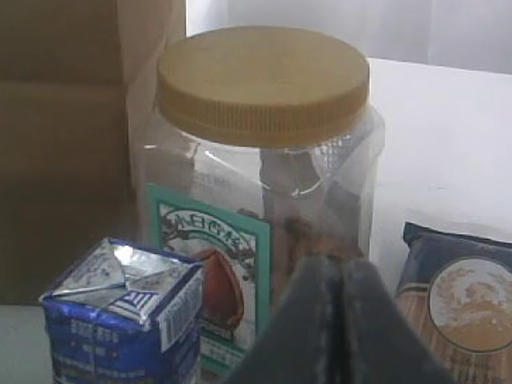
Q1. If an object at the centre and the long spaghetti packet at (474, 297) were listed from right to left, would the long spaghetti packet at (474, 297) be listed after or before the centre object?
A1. before

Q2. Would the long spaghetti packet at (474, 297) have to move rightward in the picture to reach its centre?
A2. no

